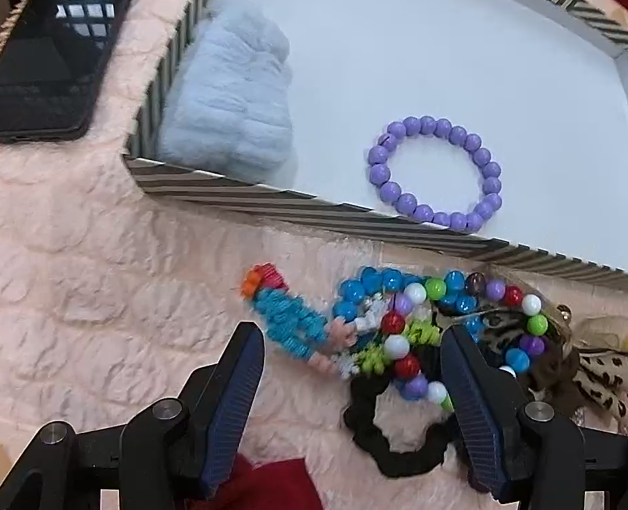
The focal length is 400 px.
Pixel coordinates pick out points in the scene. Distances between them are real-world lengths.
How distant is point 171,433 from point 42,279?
119mm

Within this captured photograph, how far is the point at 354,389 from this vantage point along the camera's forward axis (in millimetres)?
157

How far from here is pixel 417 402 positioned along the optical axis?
0.165 metres

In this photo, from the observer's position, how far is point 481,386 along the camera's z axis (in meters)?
0.086

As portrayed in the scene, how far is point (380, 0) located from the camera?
0.214 metres

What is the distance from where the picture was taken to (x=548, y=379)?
154mm

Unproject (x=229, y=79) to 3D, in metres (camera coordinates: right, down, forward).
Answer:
(-0.033, -0.065, 0.140)

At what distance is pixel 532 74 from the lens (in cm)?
22.6

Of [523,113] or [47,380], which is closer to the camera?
[47,380]

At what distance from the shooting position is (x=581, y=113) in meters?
0.228

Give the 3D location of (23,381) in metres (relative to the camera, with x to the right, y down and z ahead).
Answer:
(-0.129, 0.056, 0.137)

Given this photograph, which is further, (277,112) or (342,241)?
(342,241)

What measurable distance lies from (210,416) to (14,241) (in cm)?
13.9

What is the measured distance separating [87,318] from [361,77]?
176 millimetres

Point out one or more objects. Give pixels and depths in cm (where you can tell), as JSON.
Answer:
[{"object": "pink quilted tabletop", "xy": [93, 282], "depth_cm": 15.3}, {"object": "multicoloured bead bracelet", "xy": [408, 334]}]

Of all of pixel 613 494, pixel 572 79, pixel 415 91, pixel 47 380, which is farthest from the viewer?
pixel 572 79

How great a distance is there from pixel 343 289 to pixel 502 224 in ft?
0.307

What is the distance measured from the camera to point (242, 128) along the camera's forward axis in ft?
0.462
